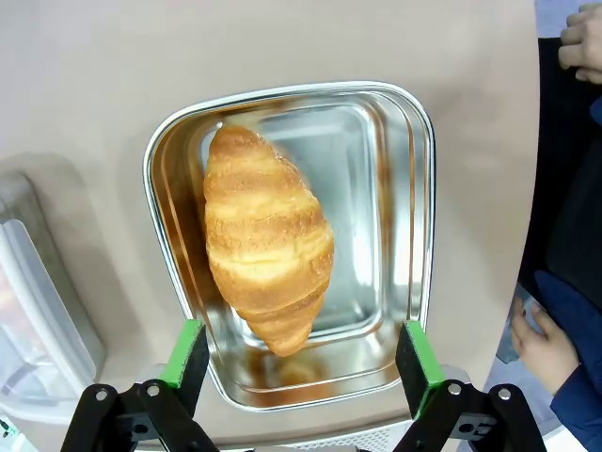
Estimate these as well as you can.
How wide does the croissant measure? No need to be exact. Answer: 7 cm.
